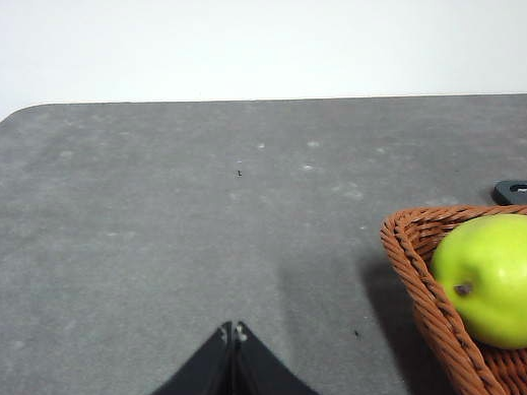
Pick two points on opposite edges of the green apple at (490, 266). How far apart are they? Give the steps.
Actual span ≈ 6.8 cm
Edges: (490, 216), (490, 343)
Apparent span = 343 - 216 = 127 px
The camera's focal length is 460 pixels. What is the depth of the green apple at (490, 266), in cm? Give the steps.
Depth = focal length × actual span / apparent span = 460 × 6.8 / 127 = 24.6 cm
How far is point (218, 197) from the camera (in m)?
0.452
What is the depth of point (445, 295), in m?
0.222
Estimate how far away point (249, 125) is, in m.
0.629
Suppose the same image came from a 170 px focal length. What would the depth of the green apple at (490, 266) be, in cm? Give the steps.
Depth = focal length × actual span / apparent span = 170 × 6.8 / 127 = 9.1 cm
